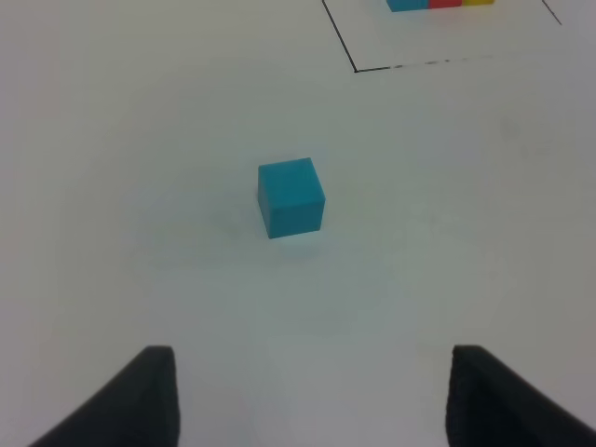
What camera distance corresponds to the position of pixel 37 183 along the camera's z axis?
1.453 ft

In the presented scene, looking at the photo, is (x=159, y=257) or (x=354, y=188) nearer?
(x=159, y=257)

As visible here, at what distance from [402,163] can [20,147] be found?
0.315 meters

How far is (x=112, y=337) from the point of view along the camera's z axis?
373 mm

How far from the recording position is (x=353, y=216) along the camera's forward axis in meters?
0.448

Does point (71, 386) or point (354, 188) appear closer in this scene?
point (71, 386)

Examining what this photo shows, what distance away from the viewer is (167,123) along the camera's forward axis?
0.493m

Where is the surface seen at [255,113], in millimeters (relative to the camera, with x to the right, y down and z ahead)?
(-37, -97, 509)

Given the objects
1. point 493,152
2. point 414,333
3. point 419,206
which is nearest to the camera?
point 414,333

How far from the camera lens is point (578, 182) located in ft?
1.606

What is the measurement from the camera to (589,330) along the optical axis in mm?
405

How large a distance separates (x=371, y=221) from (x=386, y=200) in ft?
0.085

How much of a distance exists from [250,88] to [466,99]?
205mm

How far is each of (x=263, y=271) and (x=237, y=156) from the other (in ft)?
0.375

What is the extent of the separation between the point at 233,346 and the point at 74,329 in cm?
10.5

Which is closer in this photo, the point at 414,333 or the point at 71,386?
the point at 71,386

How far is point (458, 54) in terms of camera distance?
58.3 cm

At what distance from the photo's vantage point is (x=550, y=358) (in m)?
0.389

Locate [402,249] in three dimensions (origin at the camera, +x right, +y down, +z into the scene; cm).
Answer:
(8.1, 2.2, 43.4)

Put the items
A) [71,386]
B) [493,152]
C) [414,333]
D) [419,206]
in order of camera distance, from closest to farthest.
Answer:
[71,386] < [414,333] < [419,206] < [493,152]

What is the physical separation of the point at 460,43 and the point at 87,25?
37.8 cm

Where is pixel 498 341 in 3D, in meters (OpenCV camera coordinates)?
(0.139, 0.083, 0.394)

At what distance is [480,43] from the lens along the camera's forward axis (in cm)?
59.7
